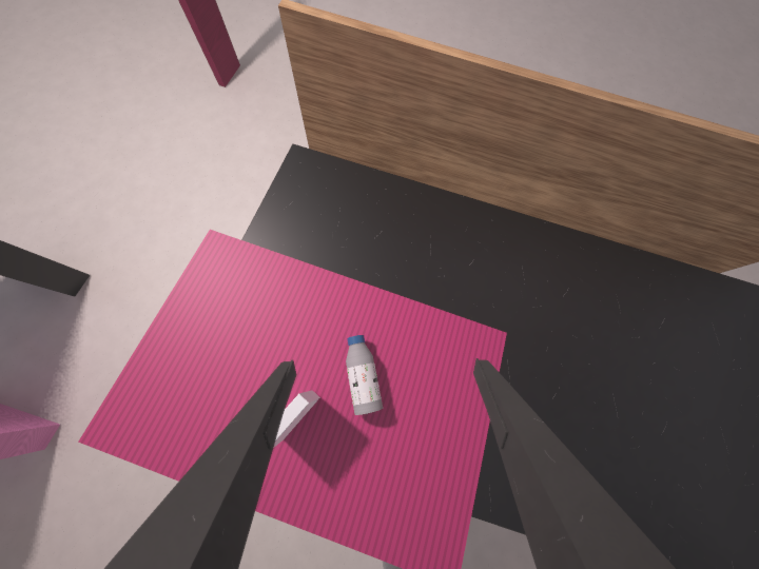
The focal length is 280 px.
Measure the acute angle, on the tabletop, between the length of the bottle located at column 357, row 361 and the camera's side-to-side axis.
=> About 78 degrees.
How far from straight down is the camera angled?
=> About 19 degrees.
